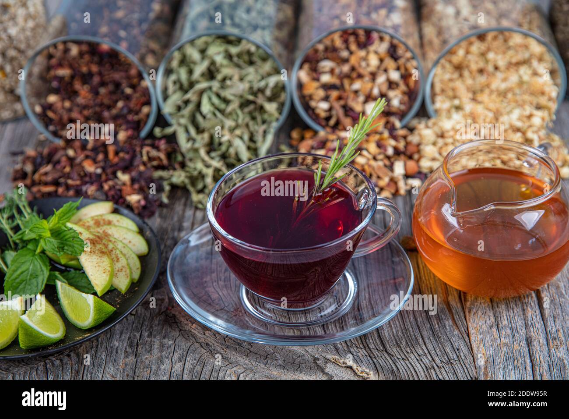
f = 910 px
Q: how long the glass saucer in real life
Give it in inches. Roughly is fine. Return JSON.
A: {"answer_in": 6}
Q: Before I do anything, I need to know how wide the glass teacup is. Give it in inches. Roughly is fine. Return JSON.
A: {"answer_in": 3}
